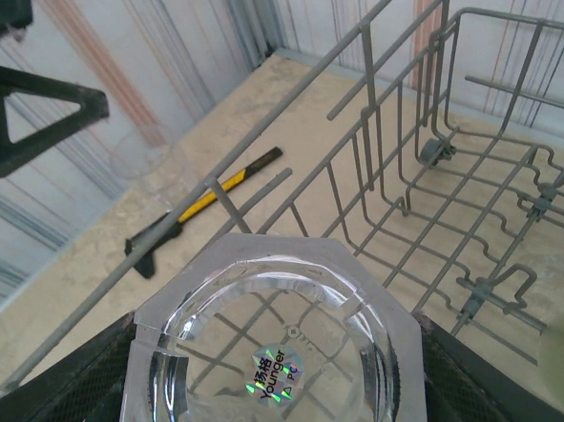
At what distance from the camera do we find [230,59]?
2.059 ft

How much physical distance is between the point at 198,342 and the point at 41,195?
1.759 feet

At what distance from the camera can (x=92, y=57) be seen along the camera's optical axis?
1.561ft

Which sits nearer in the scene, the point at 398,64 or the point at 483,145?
the point at 483,145

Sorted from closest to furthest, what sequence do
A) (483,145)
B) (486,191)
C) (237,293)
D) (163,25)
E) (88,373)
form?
(88,373) → (237,293) → (486,191) → (483,145) → (163,25)

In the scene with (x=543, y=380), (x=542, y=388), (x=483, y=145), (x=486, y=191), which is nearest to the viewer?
(x=543, y=380)

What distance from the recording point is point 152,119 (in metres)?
0.580

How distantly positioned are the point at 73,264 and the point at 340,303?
1.616 ft

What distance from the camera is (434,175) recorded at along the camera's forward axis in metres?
0.421

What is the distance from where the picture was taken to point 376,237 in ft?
1.313

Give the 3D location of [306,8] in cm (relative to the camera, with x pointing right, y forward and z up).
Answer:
(3.6, 54.8, 29.9)

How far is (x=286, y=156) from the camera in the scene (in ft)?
1.616

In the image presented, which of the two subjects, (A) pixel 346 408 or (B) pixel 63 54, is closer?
(A) pixel 346 408

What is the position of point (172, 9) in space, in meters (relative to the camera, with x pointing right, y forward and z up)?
(-0.155, 0.519, 0.285)

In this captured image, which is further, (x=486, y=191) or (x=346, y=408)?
(x=486, y=191)

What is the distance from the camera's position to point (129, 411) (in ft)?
0.237

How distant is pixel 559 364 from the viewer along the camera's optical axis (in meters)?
0.246

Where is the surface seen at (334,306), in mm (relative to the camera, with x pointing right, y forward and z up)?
(12, 88, -22)

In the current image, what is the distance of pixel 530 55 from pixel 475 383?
32.3 centimetres

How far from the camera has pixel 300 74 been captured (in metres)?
0.576

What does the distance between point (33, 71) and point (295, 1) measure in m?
0.368

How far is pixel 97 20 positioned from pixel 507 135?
0.511 m
